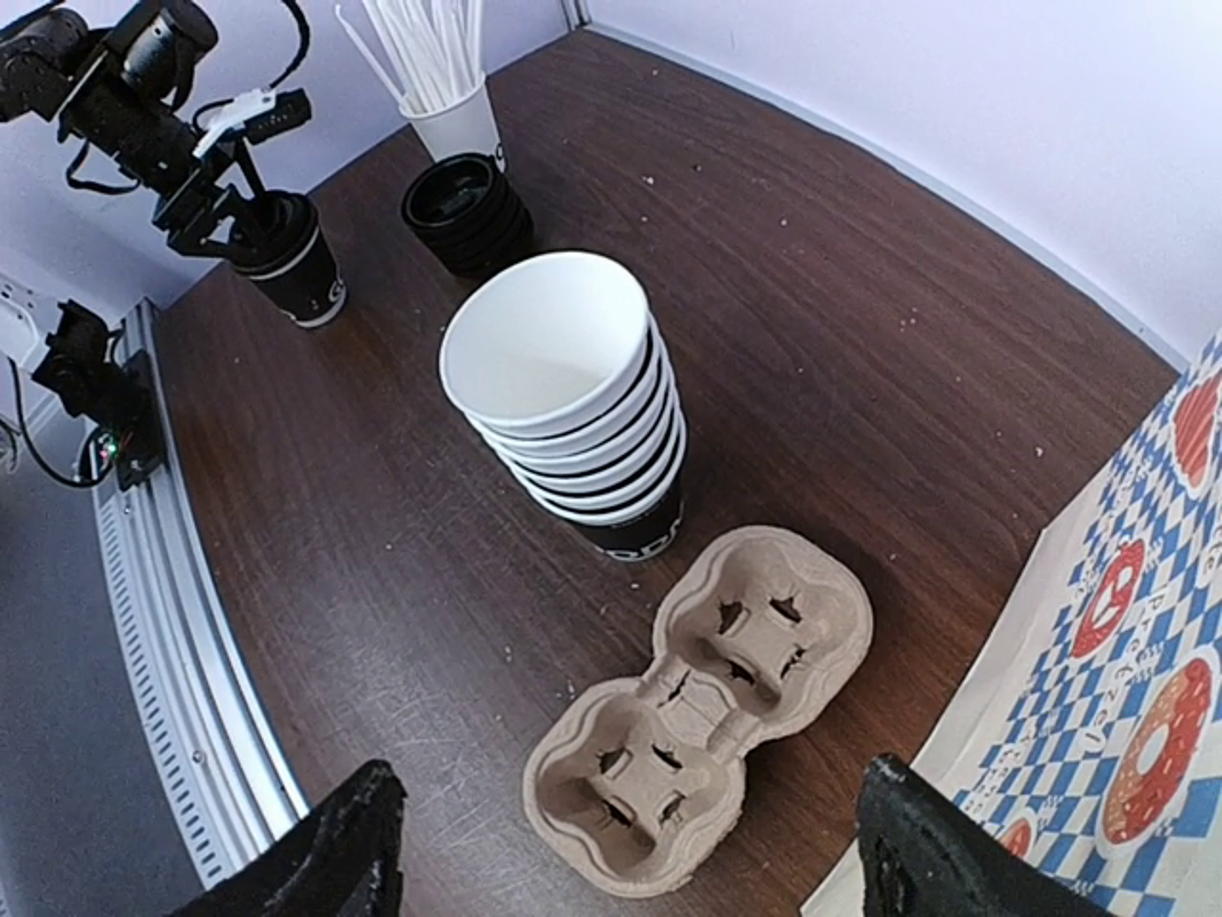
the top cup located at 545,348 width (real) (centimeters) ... 8.6
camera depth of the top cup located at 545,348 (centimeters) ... 28.1
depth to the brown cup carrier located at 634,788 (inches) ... 13.4
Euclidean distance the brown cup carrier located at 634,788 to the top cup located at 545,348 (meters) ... 0.249
